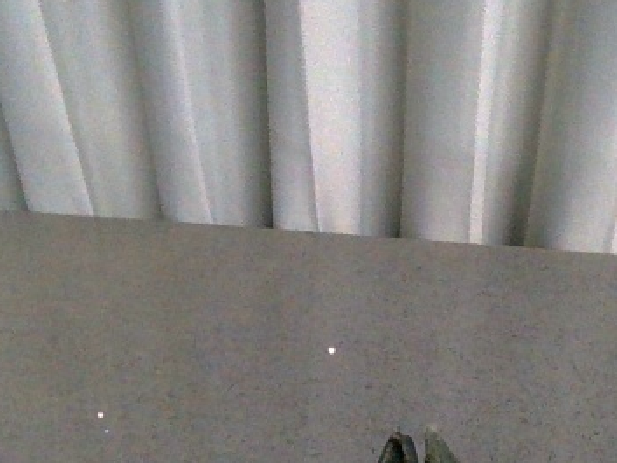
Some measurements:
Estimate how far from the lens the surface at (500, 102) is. 0.635 m
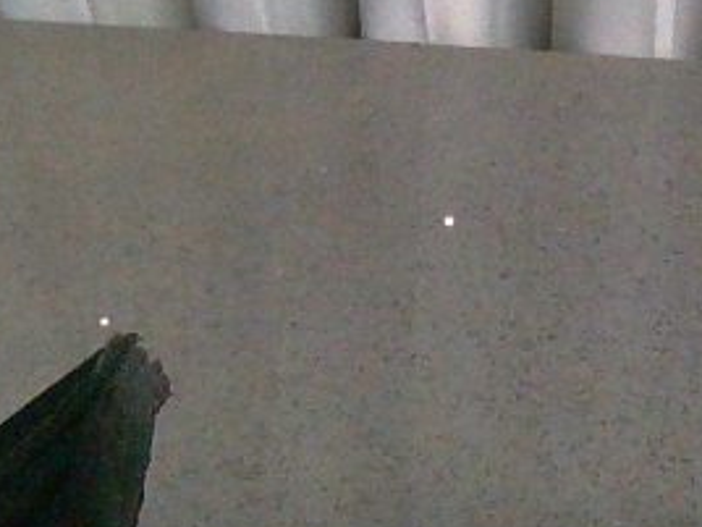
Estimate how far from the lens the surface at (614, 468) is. 0.403 m
